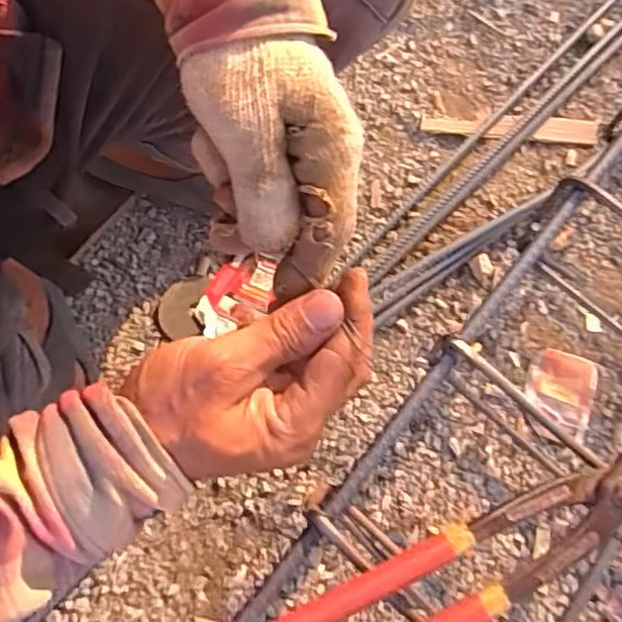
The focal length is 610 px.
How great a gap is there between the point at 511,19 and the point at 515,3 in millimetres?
26

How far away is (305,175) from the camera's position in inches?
10.80

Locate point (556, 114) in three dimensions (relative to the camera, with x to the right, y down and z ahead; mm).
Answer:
(303, -242, 707)

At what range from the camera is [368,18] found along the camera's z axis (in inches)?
12.88

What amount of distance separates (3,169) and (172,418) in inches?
8.43

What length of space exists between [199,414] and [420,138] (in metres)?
0.54

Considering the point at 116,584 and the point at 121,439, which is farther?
the point at 116,584

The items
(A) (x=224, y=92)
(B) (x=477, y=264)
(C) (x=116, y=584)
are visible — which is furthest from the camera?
(B) (x=477, y=264)

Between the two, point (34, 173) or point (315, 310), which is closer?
point (315, 310)

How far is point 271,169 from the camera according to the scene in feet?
0.87

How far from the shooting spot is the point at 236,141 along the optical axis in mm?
259

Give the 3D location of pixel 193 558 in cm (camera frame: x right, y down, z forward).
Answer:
(-10.6, 22.5, 60.7)

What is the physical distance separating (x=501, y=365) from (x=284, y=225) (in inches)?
17.17

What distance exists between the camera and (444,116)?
0.71 metres

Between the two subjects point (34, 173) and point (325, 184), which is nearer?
point (325, 184)

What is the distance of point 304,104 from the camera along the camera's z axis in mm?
257

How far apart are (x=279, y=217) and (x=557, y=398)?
0.47 m

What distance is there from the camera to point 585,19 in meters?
0.74

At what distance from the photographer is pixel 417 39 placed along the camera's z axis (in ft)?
2.43

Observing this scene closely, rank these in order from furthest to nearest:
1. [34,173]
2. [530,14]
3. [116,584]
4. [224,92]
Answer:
[530,14]
[116,584]
[34,173]
[224,92]

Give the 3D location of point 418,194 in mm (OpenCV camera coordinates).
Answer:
(125, -136, 688)

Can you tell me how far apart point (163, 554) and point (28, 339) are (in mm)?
234

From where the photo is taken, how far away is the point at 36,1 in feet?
1.18
